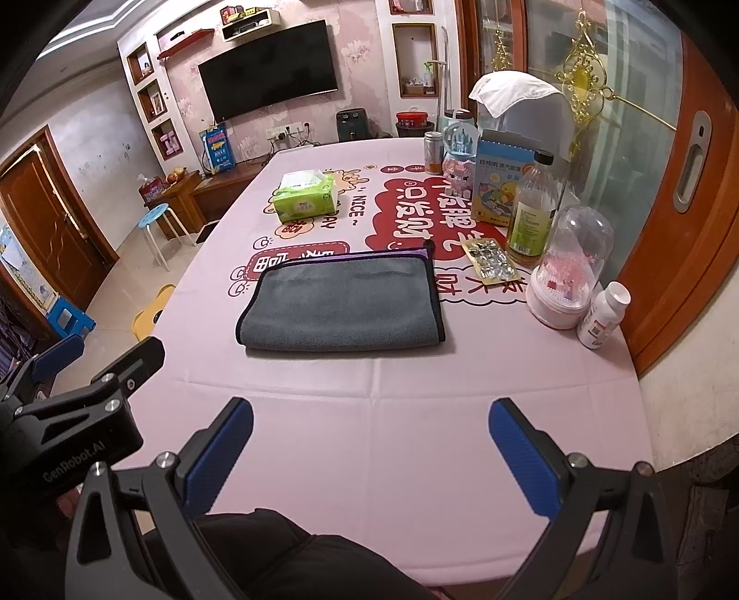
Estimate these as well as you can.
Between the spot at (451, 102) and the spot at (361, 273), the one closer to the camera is the spot at (361, 273).
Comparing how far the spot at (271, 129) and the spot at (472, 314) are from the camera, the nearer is the spot at (472, 314).
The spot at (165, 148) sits 182.3 cm from the camera.
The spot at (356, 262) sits 47.5 cm from the camera.
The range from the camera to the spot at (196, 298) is 49.7 cm.
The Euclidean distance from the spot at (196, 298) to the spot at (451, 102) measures 195.4 cm.
